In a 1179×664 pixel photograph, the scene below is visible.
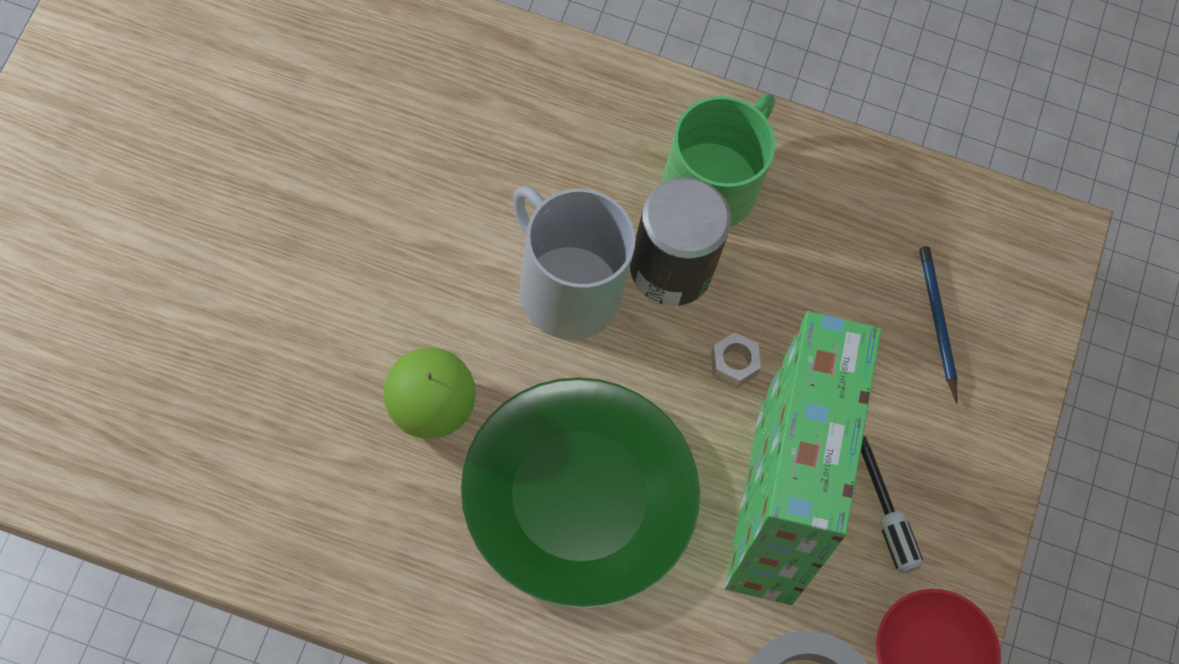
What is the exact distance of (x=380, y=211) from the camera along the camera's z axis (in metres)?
1.63

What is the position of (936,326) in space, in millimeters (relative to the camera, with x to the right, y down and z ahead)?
(304, -5, 1621)

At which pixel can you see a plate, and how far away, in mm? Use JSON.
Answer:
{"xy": [580, 492], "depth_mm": 1541}

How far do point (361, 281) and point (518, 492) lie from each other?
9.17 inches

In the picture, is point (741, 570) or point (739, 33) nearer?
point (741, 570)

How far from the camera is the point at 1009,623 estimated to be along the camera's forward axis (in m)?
2.34

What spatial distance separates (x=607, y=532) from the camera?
153.0 cm

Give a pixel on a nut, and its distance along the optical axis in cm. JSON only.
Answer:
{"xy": [739, 347], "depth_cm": 159.4}

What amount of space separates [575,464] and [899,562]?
28.0cm

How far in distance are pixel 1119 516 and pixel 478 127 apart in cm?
116.5

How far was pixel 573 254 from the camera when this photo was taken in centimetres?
162.2

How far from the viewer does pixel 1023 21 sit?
8.814 feet

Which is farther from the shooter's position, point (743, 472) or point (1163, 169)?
point (1163, 169)

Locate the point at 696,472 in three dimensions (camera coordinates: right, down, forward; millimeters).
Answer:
(89, 117, 1540)

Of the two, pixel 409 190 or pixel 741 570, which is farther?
pixel 409 190

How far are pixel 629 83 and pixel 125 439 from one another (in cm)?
55.2

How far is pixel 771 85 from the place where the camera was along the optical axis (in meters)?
2.61

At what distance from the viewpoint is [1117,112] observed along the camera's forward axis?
8.667 ft

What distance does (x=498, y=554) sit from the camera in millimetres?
1503
